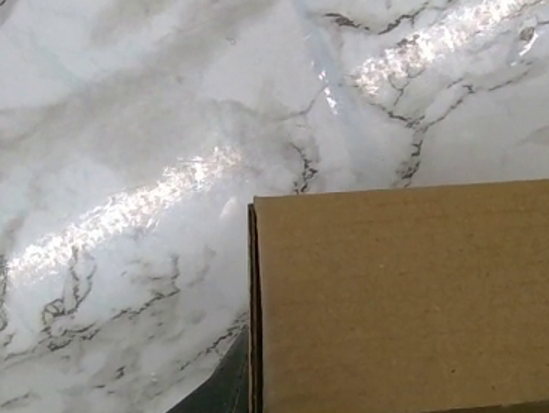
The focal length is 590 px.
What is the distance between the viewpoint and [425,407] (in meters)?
0.079

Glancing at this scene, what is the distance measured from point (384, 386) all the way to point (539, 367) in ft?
0.072

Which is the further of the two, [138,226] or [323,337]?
[138,226]

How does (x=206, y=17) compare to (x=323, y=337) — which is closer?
(x=323, y=337)

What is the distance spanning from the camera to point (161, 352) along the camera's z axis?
19.0 centimetres

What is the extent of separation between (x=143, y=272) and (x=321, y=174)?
6.5cm

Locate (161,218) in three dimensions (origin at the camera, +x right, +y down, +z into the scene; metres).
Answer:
(-0.036, 0.004, 0.189)

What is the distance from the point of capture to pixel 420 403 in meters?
0.079

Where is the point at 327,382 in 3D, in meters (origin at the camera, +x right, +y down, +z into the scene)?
(0.008, 0.025, 0.083)

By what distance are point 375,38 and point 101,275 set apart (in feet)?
0.375

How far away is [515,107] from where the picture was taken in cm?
18.6

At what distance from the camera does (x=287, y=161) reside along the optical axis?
0.617 ft

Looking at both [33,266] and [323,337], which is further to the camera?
[33,266]

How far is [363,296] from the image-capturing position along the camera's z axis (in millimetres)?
90

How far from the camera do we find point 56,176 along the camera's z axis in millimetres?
190

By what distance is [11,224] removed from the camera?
0.625ft

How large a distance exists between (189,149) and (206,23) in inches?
1.52

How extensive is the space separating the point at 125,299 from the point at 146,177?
0.040 m

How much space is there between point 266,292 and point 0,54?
14.0cm

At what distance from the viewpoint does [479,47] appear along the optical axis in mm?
186

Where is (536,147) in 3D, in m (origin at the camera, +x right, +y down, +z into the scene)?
(0.083, -0.019, 0.186)
